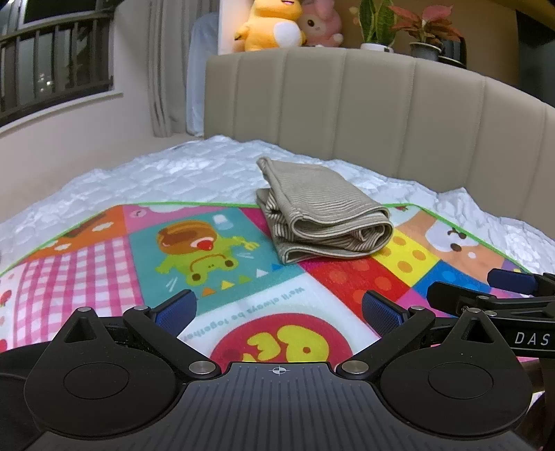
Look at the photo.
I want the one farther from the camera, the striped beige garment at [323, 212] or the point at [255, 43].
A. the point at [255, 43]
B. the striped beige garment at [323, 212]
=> A.
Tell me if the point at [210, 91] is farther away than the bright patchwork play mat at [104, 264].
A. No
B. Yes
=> B.
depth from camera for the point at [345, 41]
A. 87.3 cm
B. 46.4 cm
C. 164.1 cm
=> A.
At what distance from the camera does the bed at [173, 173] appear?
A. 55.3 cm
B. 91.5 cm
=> A.
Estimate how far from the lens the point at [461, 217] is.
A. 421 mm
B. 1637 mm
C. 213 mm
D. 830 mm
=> A.
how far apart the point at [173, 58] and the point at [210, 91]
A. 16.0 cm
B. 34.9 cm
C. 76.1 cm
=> C.
